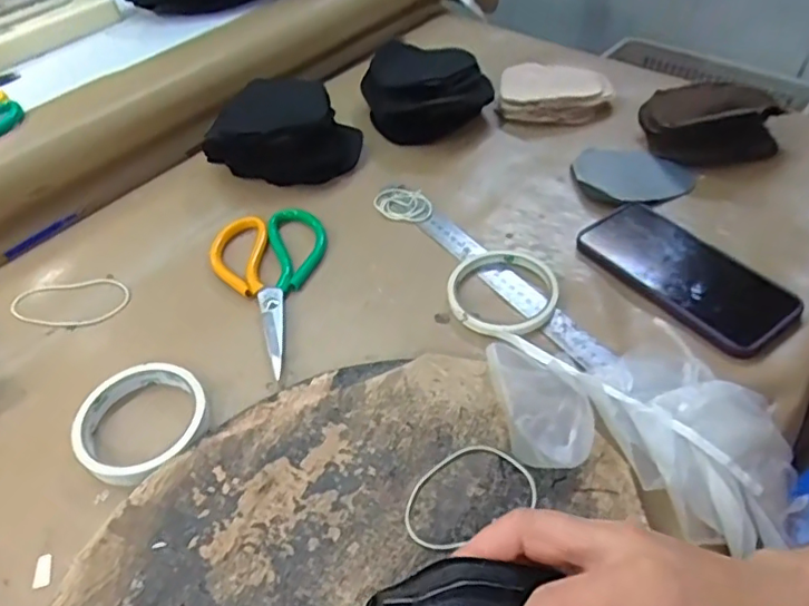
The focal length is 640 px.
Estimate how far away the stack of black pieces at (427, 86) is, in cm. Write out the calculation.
Opposite edges: (362, 93), (495, 93)
Physical span across the view ≈ 14.5 cm
Span in the image = 495 − 362 = 133 px
Depth = focal length × physical span ÷ span in the image = 640 × 14.5 ÷ 133 = 69.8 cm
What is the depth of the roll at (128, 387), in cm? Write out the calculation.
Opposite edges: (78, 462), (196, 377)
Physical span across the view ≈ 10.2 cm
Span in the image = √((196 − 78)² + (462 − 377)²) = 145 px
Depth = focal length × physical span ÷ span in the image = 640 × 10.2 ÷ 145 = 45.0 cm
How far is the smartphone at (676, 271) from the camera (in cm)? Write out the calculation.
Opposite edges: (593, 222), (781, 335)
Physical span across the view ≈ 18.2 cm
Span in the image = √((781 − 593)² + (335 − 222)²) = 219 px
Depth = focal length × physical span ÷ span in the image = 640 × 18.2 ÷ 219 = 53.2 cm
